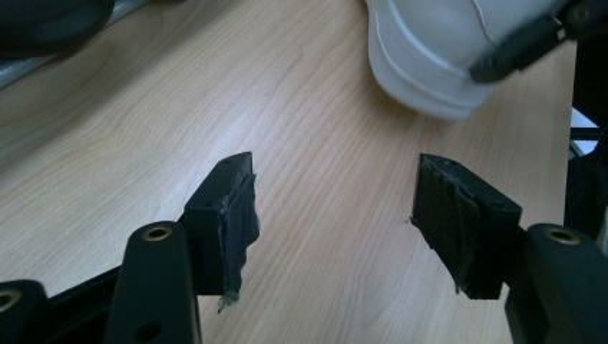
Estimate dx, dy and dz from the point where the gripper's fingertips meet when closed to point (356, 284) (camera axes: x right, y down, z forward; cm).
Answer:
(2.0, 6.3, 6.9)

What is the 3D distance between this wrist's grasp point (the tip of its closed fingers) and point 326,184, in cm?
9.1

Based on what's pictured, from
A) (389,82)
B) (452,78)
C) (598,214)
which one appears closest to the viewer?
(452,78)

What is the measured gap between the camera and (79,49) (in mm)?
188

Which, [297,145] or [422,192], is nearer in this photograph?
[422,192]

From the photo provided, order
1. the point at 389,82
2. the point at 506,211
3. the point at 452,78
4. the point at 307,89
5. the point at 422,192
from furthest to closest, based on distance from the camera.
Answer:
1. the point at 307,89
2. the point at 389,82
3. the point at 452,78
4. the point at 422,192
5. the point at 506,211

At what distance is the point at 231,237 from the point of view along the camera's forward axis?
0.078 m

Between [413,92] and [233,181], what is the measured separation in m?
0.150

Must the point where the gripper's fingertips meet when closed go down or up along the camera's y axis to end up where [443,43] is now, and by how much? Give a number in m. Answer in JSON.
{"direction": "up", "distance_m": 0.073}

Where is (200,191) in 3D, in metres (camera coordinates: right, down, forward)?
(-0.027, 0.005, 0.080)

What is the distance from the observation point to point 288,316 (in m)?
0.162

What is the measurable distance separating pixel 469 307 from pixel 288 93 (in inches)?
7.32

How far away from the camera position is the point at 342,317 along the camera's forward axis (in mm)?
170

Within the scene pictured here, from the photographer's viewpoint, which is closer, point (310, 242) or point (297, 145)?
point (310, 242)

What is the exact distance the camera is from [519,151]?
27.8 centimetres

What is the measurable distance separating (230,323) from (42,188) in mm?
114

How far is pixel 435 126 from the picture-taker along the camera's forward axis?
25.6cm

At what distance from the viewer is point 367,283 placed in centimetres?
18.3

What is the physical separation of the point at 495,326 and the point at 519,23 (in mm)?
178

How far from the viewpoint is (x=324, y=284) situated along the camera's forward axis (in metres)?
0.175

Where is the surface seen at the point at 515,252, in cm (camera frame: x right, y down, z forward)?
(4.9, 1.9, 7.2)

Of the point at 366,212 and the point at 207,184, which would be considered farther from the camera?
the point at 366,212

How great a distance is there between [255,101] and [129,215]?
0.105 meters

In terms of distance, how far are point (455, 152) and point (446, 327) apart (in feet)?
0.433

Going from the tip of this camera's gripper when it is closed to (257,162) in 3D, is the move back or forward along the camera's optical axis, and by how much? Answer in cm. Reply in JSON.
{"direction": "forward", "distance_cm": 8.2}

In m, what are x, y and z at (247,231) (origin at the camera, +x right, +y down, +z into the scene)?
(-0.017, 0.018, 0.093)

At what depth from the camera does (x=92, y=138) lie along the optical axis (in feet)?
0.555
